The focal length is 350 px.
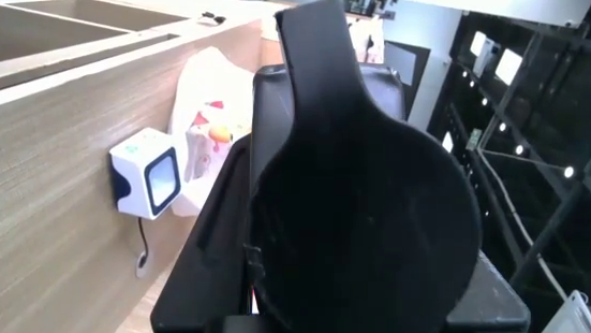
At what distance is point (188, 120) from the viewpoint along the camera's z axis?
1.898ft

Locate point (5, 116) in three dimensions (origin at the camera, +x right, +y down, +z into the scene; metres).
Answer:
(-0.278, -0.048, 0.321)

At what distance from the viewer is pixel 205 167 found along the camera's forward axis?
0.695 m

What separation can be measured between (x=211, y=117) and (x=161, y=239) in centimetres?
28.7

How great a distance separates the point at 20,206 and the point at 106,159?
13.5 centimetres

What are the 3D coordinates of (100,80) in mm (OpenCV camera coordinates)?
(-247, -109, 429)

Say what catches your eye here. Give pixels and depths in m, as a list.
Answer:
- bag (207, 90): 0.582 m
- scanner (145, 178): 0.494 m

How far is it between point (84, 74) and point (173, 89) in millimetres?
213

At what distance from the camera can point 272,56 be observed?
1.038m

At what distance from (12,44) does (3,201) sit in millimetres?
695

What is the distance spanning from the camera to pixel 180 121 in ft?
1.895

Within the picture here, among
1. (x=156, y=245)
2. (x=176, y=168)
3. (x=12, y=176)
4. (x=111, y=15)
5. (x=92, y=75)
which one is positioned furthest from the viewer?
(x=111, y=15)

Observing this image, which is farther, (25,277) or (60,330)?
(60,330)

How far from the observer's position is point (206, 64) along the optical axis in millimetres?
600

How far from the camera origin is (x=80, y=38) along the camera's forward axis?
0.762m

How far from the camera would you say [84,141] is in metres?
0.432

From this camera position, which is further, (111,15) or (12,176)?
(111,15)

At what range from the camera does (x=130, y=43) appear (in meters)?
0.614
